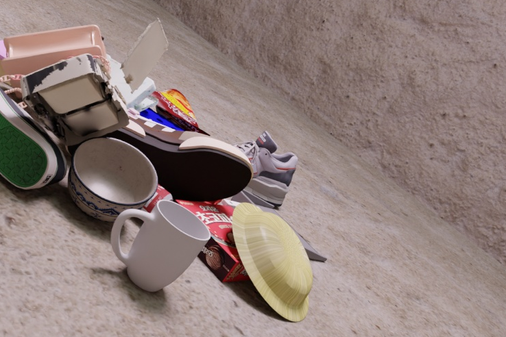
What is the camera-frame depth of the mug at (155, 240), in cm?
70.8
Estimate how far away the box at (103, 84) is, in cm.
77.7
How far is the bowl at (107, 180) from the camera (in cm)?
80.9
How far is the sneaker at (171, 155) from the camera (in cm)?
97.1
